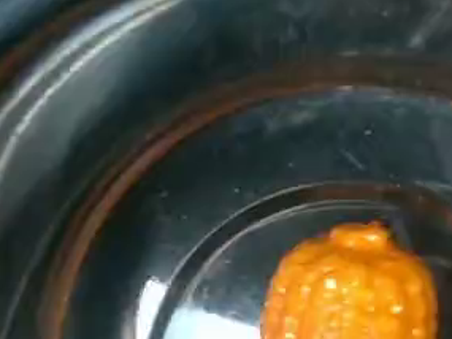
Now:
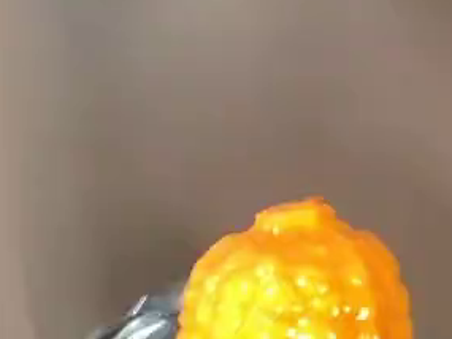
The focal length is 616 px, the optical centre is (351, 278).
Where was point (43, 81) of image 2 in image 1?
out of view
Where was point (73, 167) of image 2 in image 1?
out of view
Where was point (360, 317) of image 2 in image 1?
moved
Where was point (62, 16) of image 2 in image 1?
out of view
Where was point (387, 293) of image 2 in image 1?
moved
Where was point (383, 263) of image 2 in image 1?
moved
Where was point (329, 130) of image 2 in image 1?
out of view
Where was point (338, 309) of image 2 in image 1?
moved
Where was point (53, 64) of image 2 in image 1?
out of view
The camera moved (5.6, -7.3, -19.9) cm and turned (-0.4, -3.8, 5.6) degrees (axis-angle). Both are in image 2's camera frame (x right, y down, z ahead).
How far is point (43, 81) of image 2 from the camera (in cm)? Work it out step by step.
Match in image 1: out of view, so can't triangulate
Depth by eye ≈ 45.4 cm
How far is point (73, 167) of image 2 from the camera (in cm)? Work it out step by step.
Match in image 1: out of view, so can't triangulate
Depth by eye ≈ 45.5 cm
